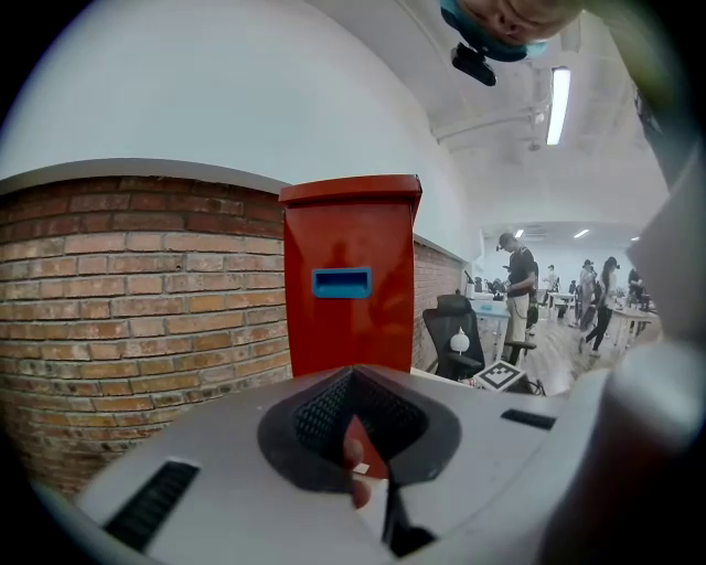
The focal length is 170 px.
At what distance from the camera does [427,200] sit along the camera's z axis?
1146mm

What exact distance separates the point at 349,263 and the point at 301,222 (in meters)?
0.092

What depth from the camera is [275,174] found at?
396 millimetres

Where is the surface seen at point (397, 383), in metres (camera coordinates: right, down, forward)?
(0.026, 0.055, 0.081)

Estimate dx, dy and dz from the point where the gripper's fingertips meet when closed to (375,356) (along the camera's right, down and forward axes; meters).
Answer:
(0.024, 0.042, 0.095)

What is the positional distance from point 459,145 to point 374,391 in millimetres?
3071

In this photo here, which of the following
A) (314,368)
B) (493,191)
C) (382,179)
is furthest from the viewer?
(493,191)

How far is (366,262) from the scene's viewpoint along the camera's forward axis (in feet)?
0.659

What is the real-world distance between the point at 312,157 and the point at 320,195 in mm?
415

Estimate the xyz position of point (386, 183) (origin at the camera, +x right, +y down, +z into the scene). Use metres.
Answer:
(0.041, -0.115, 0.173)

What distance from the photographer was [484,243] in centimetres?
294.6

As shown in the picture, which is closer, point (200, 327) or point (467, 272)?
point (200, 327)

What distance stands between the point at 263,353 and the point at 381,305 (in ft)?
1.722

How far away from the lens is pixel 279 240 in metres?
0.557

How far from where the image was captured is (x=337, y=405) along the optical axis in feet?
0.281

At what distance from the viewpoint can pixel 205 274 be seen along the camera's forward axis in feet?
1.312

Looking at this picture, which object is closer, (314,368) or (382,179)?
(382,179)

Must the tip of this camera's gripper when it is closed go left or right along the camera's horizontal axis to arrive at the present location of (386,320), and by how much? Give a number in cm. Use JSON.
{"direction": "right", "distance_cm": 3.6}

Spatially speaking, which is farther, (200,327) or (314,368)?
(200,327)

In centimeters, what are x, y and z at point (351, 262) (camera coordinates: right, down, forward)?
(0.1, -2.7, 20.6)

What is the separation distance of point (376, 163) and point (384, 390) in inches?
35.20

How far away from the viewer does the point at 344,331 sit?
0.702 feet

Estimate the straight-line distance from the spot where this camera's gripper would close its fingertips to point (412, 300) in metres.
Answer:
0.108

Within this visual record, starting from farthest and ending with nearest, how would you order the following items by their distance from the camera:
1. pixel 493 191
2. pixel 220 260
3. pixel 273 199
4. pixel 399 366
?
pixel 493 191
pixel 273 199
pixel 220 260
pixel 399 366

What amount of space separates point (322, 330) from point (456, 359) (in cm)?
89.7

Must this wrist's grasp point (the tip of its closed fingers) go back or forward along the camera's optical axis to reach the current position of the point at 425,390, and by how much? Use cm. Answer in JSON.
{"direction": "back", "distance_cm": 3.8}

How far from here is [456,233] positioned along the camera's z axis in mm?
1789
